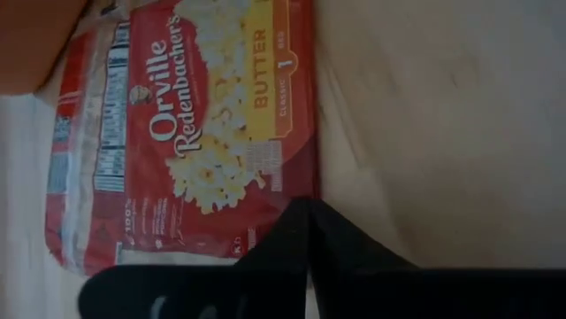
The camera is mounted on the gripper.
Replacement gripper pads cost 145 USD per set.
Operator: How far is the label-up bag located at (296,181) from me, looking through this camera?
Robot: 4.5 inches
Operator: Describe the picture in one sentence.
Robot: A red and yellow Orville Redenbacher's butter popcorn packet lies on a light surface, with a dark gripper at the bottom edge and part of an orange-brown object at the top left.
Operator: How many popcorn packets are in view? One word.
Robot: One
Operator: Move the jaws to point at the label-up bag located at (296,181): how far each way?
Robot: 0.2 inches left, 0.4 inches up
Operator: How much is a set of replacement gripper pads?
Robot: A set costs 145 USD.
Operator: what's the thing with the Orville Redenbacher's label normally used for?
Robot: It holds popcorn that you heat up and eat as a snack.
